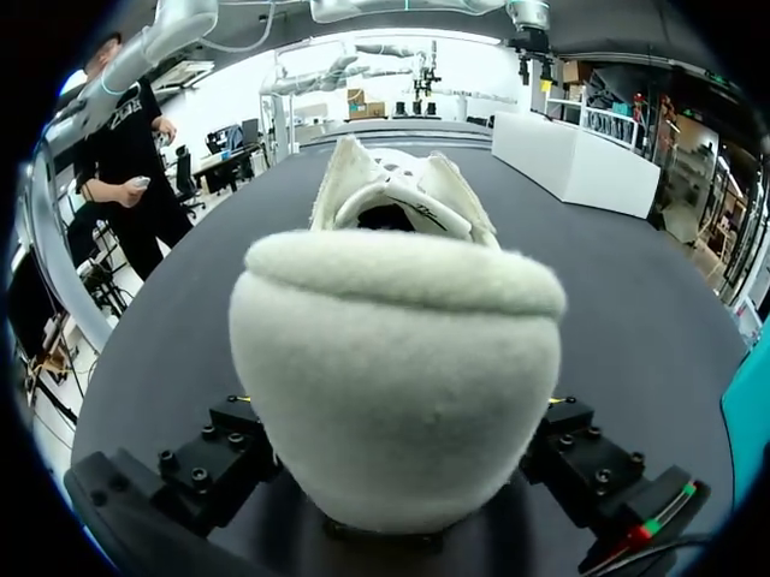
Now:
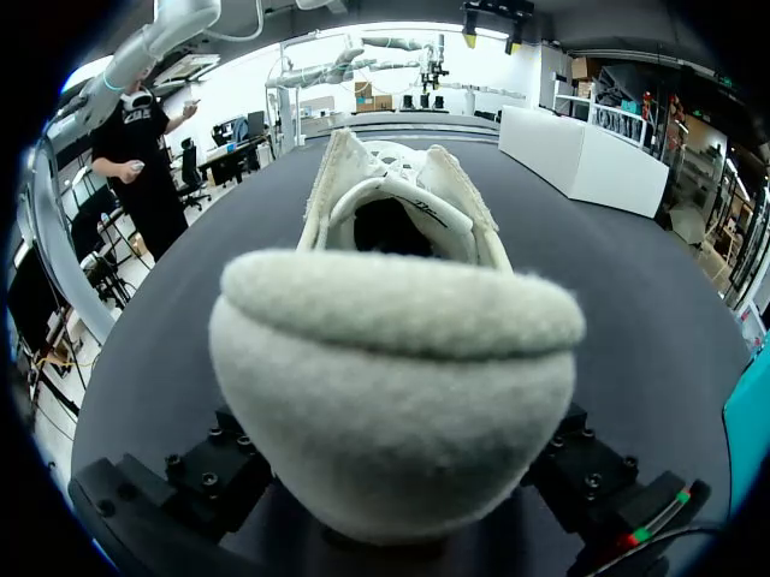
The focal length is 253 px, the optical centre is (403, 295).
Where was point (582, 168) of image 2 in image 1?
[575, 172]
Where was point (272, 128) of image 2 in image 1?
[266, 135]
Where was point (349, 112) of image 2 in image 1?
[342, 119]
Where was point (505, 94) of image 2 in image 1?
[497, 99]
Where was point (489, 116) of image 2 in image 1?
[481, 121]
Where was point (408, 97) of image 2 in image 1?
[401, 104]
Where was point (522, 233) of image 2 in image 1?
[518, 237]
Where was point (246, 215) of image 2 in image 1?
[243, 222]
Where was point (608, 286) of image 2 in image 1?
[603, 286]
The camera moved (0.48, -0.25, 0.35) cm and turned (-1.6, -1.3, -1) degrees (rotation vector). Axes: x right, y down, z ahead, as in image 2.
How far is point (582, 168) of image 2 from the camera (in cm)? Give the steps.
Match in image 1: (575, 172)
Lens distortion: too large to triangulate
Depth ≈ 30.5 cm
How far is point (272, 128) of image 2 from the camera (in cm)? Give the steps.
Match in image 1: (266, 135)
Lens distortion: too large to triangulate
Depth ≈ 146.6 cm
